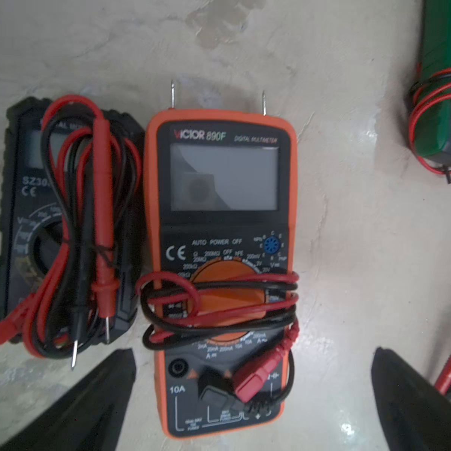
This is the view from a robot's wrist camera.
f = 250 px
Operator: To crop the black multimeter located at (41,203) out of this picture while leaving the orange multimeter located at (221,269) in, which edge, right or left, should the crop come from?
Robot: left
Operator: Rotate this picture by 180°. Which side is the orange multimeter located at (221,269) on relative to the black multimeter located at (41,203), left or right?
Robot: left
